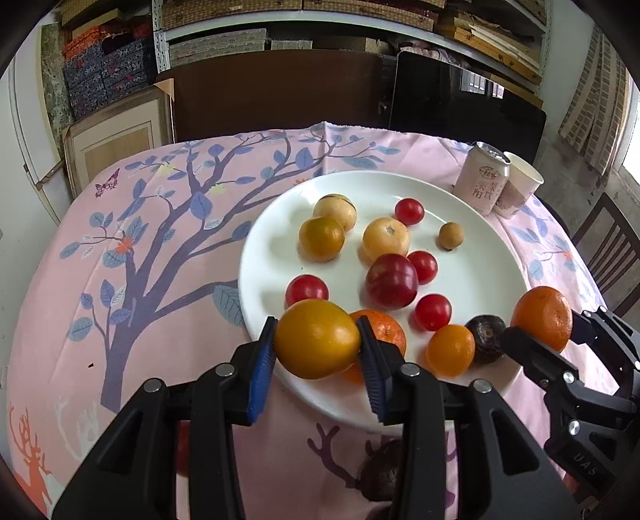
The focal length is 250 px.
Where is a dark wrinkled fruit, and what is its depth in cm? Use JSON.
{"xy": [486, 338], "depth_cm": 14.3}
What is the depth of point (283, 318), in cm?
10.4
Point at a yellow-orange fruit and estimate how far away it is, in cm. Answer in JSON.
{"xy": [317, 339], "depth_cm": 9.3}
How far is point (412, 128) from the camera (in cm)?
84.8
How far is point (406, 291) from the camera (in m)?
0.161
